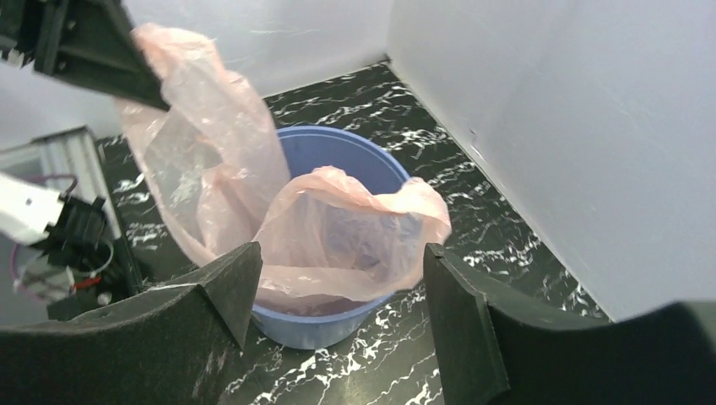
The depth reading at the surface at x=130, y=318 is 7 centimeters.
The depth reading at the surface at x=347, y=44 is 93 centimeters.
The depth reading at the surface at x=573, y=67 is 61 centimeters.
